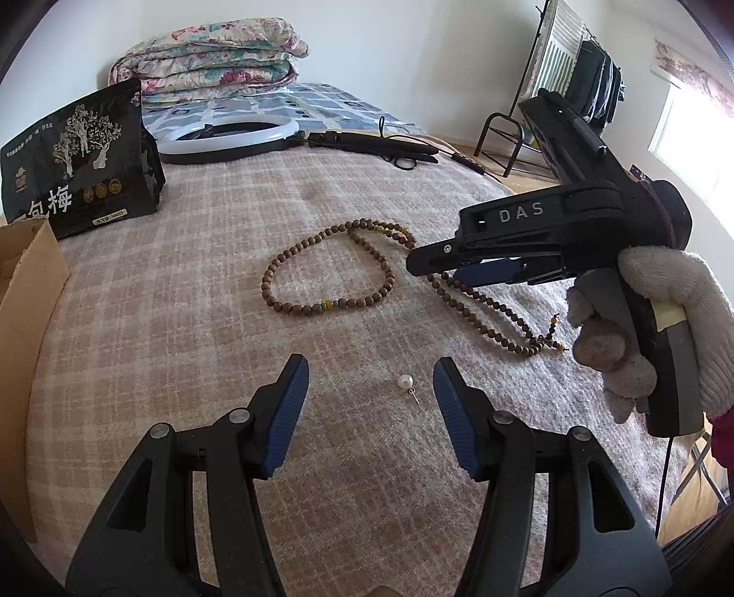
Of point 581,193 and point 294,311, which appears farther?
point 294,311

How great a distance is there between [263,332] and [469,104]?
2158 mm

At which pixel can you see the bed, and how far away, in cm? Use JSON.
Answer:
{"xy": [184, 284], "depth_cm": 17.3}

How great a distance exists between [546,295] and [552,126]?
0.182m

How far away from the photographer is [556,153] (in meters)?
0.113

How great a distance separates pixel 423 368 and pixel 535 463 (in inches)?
4.65

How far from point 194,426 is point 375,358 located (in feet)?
0.367

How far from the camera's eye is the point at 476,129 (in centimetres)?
182.6

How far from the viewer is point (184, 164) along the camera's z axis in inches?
11.89

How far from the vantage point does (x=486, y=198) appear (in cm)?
37.3

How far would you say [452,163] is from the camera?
459 millimetres

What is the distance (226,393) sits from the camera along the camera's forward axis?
13.1 cm

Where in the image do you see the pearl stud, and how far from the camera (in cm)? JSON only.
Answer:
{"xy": [406, 382], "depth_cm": 15.4}

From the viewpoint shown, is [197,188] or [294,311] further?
[197,188]

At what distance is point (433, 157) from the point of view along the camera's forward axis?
41.8cm

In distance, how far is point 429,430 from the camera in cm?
14.0

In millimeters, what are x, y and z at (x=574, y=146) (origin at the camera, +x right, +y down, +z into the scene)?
(107, -75, 104)

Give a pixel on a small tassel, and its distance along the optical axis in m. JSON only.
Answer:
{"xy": [552, 330], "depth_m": 0.199}

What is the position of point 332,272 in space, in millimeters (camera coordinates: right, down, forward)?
(-26, -13, 210)

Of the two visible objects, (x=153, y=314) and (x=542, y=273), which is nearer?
(x=153, y=314)
